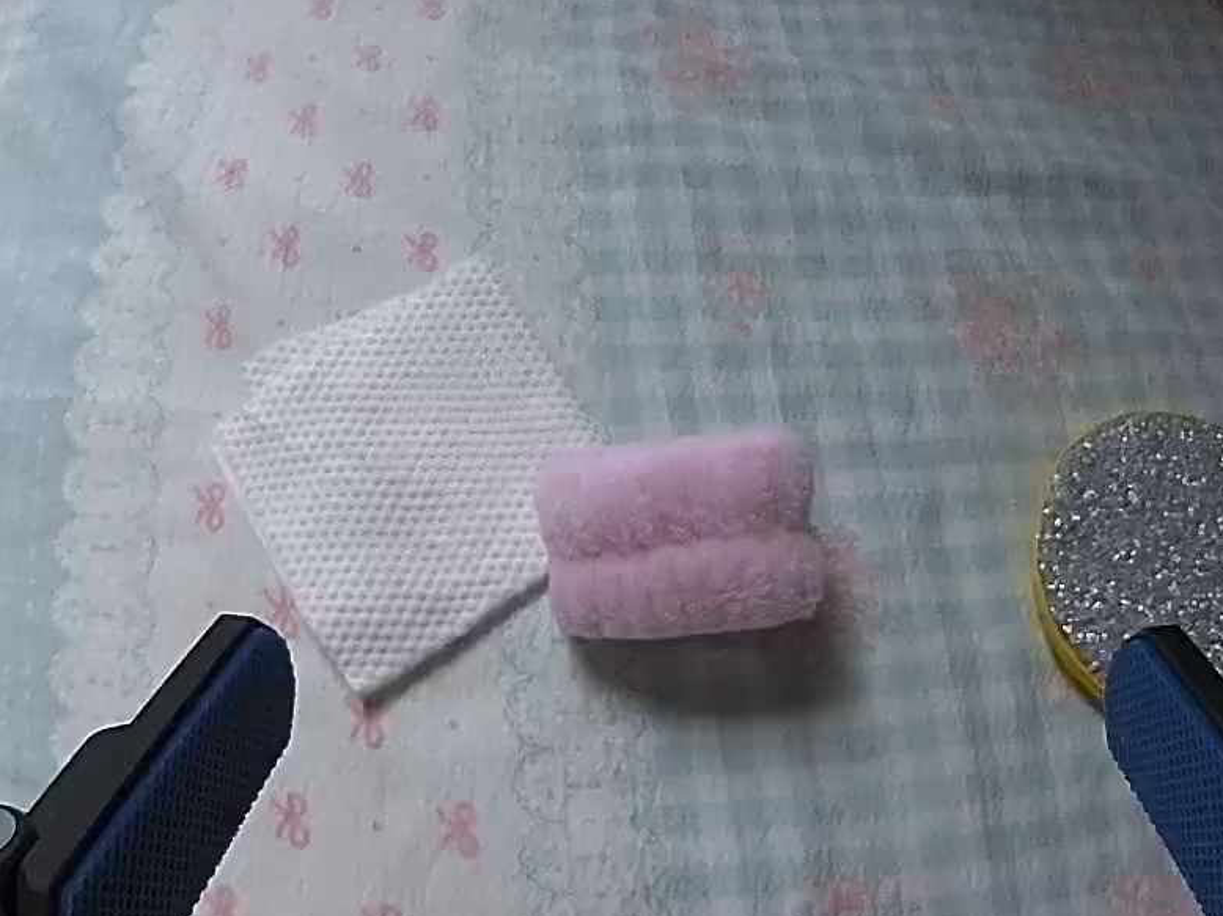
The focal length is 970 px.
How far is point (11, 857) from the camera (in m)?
0.061
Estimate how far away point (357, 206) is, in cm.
32.4
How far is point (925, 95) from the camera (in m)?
0.387
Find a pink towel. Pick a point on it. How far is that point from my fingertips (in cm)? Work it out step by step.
Where the fingertips would meet: pixel (704, 610), depth ≈ 13.1 cm
Pink towel: pixel (664, 536), depth ≈ 24.0 cm
Forward = object depth − fingertip depth = 24.0 − 13.1 = 10.9 cm
Right of the fingertips ≈ -1.0 cm
Down from the fingertips ≈ 1.0 cm
Total distance = √(forward² + right² + down²) = √(10.9² + (-1.0)² + 1.0²) = 11.0 cm
